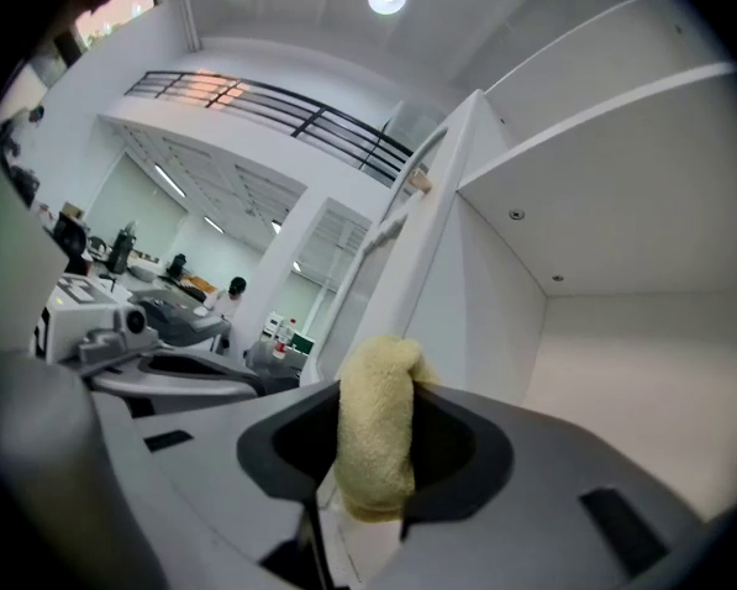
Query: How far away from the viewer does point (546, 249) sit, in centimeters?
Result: It's about 15.2 cm away.
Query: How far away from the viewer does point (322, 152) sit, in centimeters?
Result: It's about 157.9 cm away.
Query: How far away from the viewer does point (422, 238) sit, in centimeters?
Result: It's about 14.4 cm away.
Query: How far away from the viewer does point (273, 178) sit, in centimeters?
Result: It's about 159.1 cm away.
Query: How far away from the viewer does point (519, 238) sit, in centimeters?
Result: It's about 16.3 cm away.
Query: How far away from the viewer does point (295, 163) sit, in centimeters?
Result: It's about 150.3 cm away.
